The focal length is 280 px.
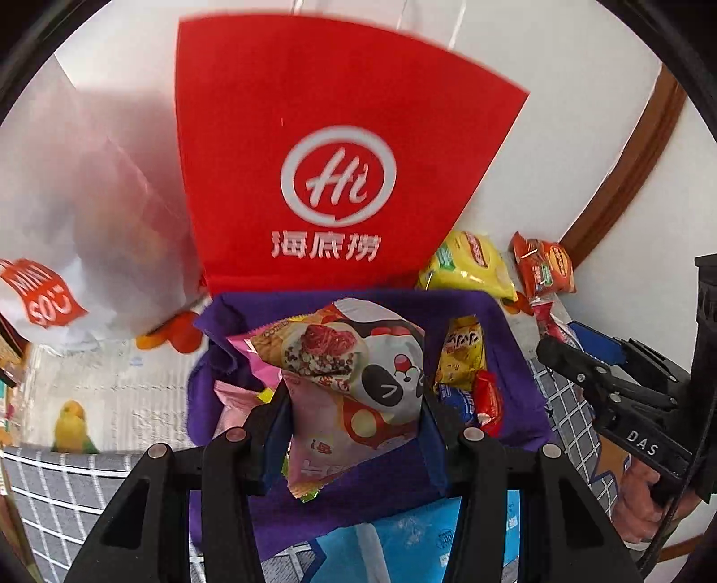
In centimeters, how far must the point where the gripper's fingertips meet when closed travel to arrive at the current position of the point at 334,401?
4.1

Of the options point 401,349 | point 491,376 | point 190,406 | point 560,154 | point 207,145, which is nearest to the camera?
point 401,349

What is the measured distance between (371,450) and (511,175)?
16.39 inches

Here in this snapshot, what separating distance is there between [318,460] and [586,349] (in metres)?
0.203

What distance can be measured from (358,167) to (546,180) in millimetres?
380

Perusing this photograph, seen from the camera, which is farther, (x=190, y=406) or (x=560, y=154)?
(x=560, y=154)

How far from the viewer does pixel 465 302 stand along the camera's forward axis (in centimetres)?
32.3

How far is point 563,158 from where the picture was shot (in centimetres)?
30.1

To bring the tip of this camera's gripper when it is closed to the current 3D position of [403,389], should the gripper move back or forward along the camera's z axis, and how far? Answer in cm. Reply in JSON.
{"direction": "back", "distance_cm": 4.0}

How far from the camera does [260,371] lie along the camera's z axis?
188 mm

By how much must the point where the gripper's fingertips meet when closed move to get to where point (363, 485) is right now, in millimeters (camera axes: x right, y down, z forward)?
(8, 109, 67)

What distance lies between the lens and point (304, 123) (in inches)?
5.43

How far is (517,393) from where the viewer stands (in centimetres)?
26.4

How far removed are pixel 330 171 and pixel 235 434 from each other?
16.9 centimetres

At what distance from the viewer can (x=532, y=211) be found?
0.400 m

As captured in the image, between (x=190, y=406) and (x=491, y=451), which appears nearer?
(x=491, y=451)

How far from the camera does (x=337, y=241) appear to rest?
23.0 cm

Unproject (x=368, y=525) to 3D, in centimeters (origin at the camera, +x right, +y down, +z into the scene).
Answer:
(1.0, 14.8, 15.1)

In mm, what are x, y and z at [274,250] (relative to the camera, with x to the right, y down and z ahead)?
(-68, -53, 224)

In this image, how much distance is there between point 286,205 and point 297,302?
101mm

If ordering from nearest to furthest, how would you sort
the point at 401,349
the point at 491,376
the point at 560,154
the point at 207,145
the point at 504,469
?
the point at 504,469, the point at 401,349, the point at 207,145, the point at 491,376, the point at 560,154

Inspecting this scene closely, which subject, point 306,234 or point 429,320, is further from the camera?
point 429,320

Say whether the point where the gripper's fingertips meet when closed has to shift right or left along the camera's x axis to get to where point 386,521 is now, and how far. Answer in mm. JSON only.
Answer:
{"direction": "right", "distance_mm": 22}

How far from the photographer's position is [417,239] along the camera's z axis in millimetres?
243

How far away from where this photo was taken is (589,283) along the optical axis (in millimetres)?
463

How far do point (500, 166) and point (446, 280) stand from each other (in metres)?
0.194

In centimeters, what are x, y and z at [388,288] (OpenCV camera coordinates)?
(3.6, -2.6, 29.3)
